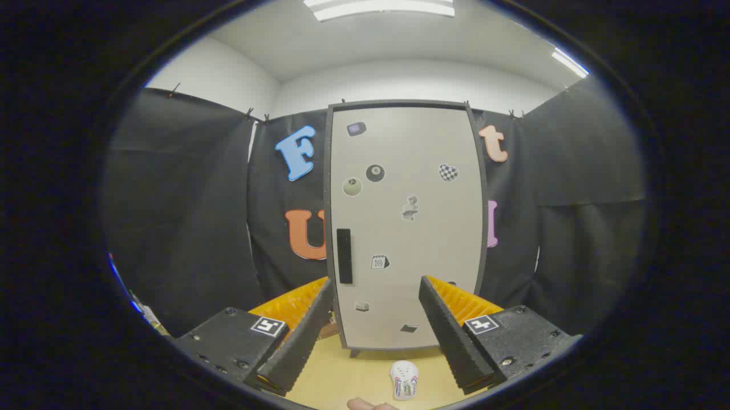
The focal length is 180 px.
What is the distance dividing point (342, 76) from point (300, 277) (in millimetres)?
2007

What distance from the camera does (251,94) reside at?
3.567 ft

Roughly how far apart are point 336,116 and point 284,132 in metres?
0.76

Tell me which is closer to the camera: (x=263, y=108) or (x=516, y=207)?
(x=516, y=207)

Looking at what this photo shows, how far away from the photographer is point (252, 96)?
3.652ft

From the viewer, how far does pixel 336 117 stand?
51.3 cm

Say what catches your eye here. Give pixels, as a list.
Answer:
- white shoe (404, 380)
- shoe cabinet door (405, 228)
- wooden floor (343, 376)

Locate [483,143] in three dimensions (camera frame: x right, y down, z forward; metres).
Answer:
(0.742, -0.476, 0.970)

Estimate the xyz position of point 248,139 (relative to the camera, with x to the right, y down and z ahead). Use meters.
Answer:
(-0.845, -0.538, 0.977)

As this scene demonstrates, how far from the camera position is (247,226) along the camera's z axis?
1.01 metres

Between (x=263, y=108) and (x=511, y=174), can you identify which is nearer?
(x=511, y=174)

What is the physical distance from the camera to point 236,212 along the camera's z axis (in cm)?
92.3

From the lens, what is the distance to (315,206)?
3.286 ft

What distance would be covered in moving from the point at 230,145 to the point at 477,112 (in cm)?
168.0

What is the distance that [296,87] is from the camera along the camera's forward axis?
138.9 centimetres

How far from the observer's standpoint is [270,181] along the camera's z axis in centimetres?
106.3

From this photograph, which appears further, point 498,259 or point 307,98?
point 307,98

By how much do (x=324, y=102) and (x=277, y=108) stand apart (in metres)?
0.54
